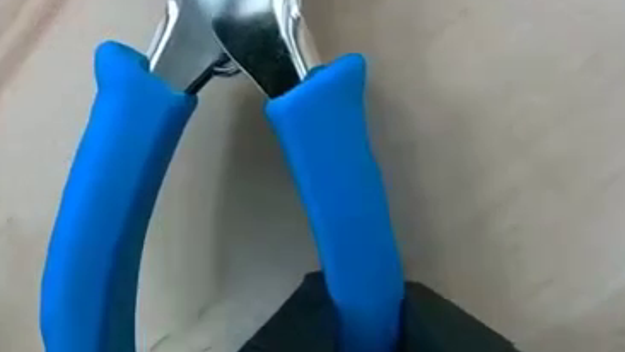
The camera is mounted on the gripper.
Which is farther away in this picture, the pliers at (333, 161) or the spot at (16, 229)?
the spot at (16, 229)
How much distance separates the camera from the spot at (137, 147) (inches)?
3.1 inches
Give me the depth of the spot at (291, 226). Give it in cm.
9.8 centimetres
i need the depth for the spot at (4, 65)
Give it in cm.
10.7 centimetres
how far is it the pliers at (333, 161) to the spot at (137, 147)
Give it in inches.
1.1 inches
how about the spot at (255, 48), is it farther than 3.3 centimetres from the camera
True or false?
true
